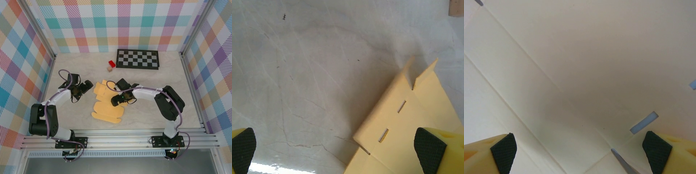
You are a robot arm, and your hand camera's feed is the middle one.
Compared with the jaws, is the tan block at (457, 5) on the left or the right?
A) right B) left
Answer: A
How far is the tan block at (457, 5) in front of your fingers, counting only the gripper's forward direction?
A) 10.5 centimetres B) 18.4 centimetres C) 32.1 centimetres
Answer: B
